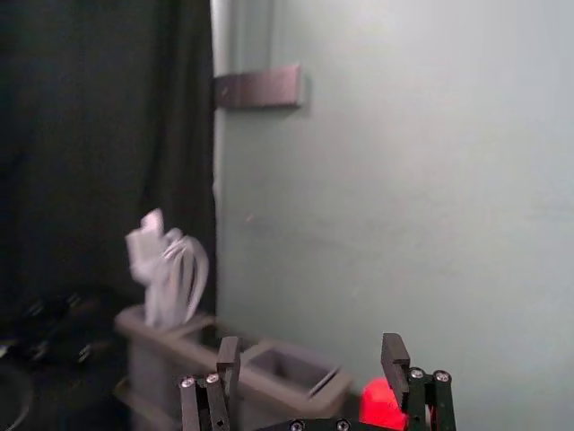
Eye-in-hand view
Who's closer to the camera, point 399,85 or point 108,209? Looks like point 399,85.
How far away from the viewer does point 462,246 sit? Point 462,246 sits about 69.2 centimeters away.
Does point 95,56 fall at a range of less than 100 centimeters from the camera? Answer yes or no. yes
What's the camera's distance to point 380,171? Around 76.5 centimeters.
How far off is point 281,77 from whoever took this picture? 82.6 centimeters.
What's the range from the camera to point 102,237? Roughly 85.7 centimeters from the viewpoint.
